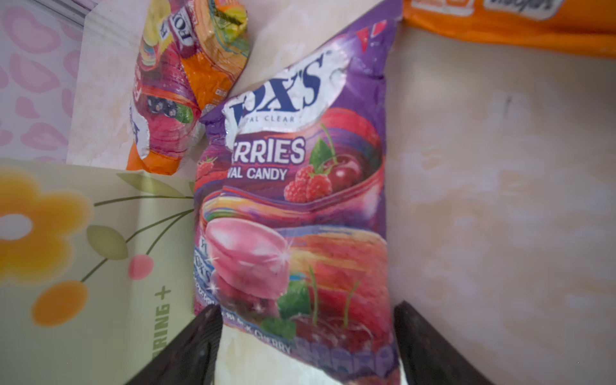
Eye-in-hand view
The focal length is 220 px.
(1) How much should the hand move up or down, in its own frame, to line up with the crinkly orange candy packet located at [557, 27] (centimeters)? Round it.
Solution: up by 10 cm
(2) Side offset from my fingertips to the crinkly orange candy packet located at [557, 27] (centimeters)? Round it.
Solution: right by 8 cm
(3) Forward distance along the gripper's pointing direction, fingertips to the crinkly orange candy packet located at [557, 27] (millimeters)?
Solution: roughly 20 mm
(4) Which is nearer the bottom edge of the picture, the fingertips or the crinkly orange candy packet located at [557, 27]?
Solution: the fingertips
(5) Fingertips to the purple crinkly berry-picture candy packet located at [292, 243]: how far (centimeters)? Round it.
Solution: roughly 3 cm
